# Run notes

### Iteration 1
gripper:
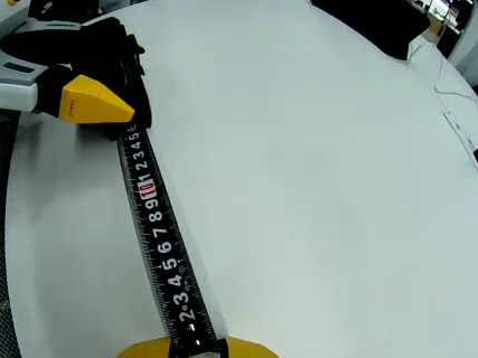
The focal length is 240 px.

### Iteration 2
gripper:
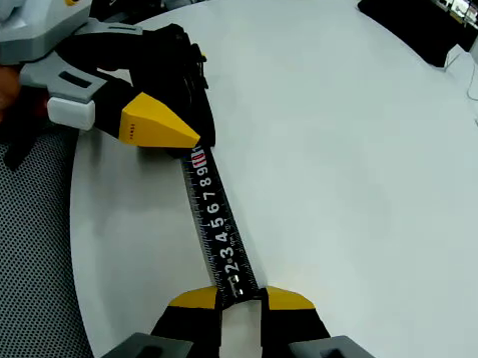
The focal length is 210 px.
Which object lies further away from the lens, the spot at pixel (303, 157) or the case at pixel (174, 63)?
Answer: The spot at pixel (303, 157) is further.
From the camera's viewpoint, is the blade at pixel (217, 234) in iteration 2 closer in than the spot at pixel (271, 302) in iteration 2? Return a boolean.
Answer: false
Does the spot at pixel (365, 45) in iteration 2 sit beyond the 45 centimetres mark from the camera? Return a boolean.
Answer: false
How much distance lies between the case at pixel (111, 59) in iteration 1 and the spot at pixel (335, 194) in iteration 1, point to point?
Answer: The distance is about 19.1 centimetres.
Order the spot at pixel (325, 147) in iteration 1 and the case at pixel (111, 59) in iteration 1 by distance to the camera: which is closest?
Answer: The case at pixel (111, 59) in iteration 1 is in front.
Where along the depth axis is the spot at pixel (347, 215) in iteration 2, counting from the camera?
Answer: Maybe 14.0 centimetres.
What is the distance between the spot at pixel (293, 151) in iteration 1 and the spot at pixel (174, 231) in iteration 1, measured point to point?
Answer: Somewhere around 11.0 centimetres.
